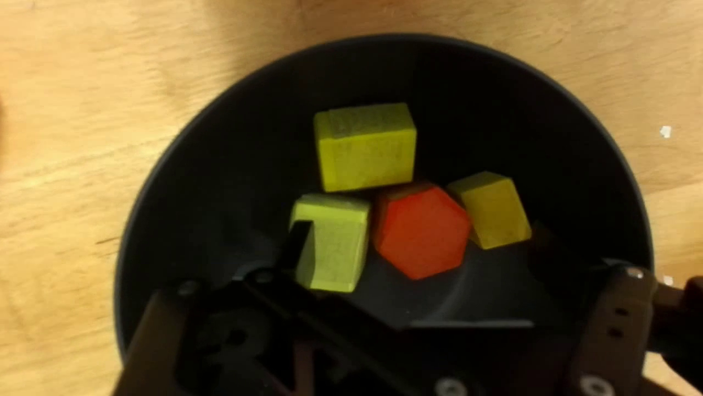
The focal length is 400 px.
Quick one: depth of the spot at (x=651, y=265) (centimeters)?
approx. 13.3 cm
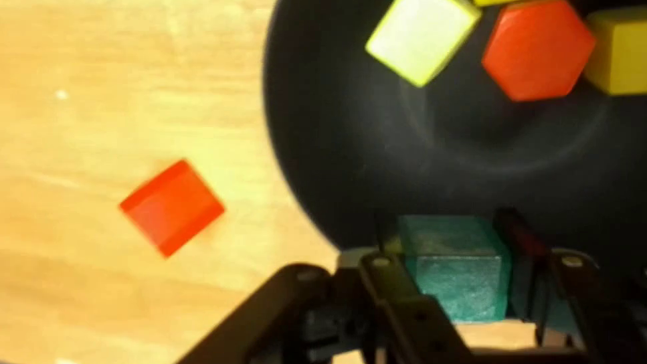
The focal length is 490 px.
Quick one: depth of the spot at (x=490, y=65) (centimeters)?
approx. 18.3 cm
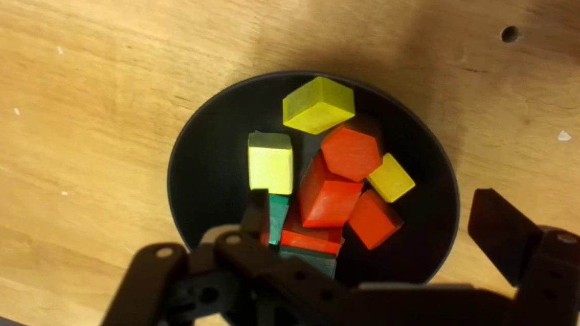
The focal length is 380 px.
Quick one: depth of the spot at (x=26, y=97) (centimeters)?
approx. 30.1 cm
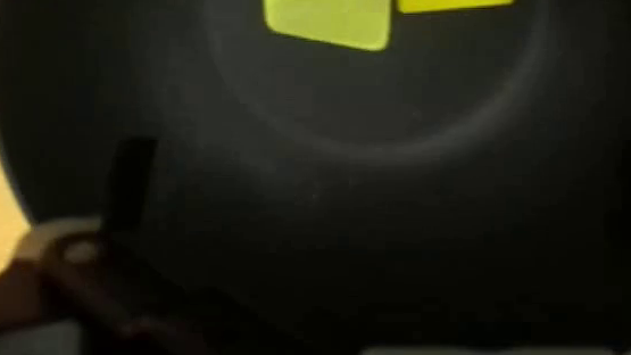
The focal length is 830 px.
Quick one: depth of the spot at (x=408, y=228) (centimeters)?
approx. 23.3 cm
